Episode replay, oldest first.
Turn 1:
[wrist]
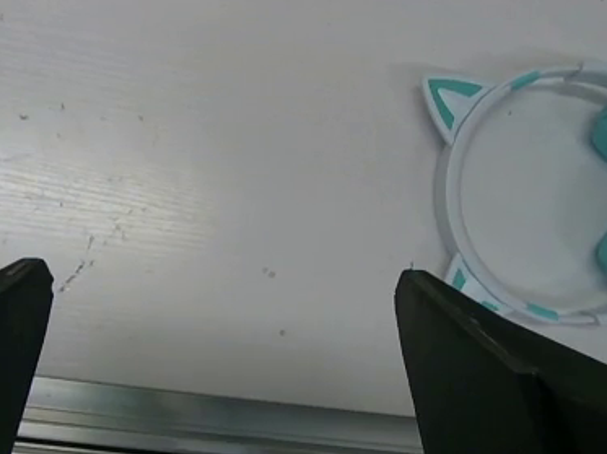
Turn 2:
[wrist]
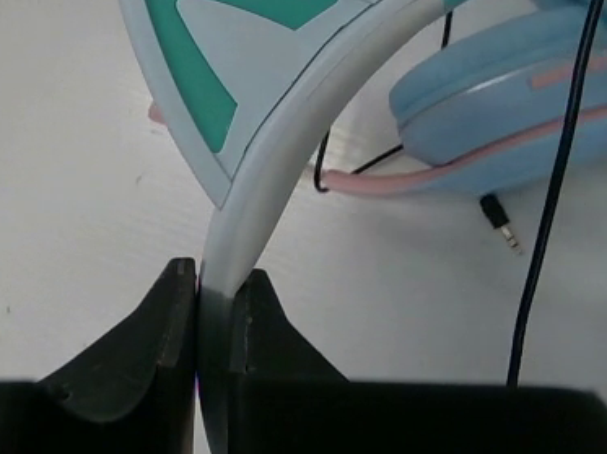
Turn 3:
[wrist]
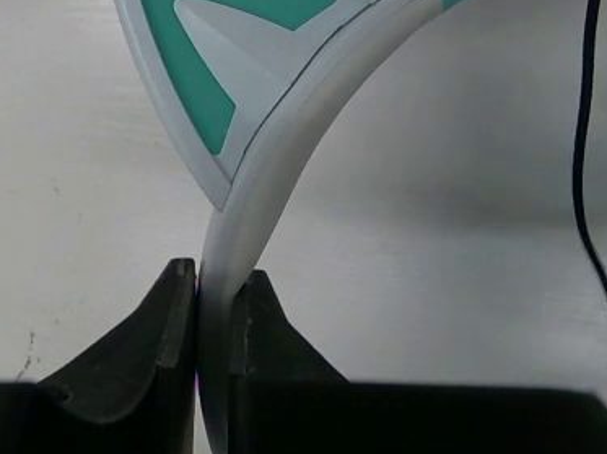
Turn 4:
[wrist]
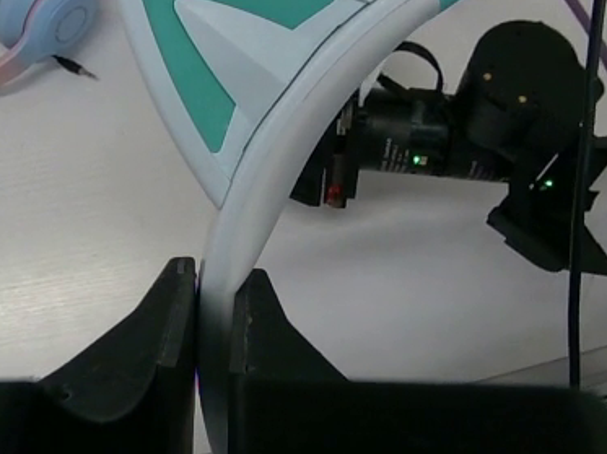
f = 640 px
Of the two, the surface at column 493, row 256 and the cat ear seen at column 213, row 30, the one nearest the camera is the cat ear seen at column 213, row 30.
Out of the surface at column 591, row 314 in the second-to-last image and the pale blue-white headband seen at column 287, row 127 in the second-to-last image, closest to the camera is the pale blue-white headband seen at column 287, row 127 in the second-to-last image.
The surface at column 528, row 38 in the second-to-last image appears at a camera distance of 0.253 metres.
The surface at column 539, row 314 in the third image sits 0.291 metres from the camera.
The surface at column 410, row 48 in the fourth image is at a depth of 0.534 metres.
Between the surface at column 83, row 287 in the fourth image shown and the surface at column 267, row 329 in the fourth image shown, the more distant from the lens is the surface at column 83, row 287 in the fourth image shown.
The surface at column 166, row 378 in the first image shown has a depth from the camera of 0.407 metres.
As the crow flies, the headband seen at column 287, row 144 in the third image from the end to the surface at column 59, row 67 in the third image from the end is 0.261 metres.
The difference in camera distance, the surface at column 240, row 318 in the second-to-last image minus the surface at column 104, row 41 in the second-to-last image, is -0.167 metres.
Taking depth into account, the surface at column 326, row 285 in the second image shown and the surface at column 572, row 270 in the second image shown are 0.110 metres apart.
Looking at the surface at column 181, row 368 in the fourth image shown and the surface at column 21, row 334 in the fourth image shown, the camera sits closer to the surface at column 181, row 368 in the fourth image shown.
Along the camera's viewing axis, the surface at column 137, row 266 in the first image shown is 0.407 metres out.
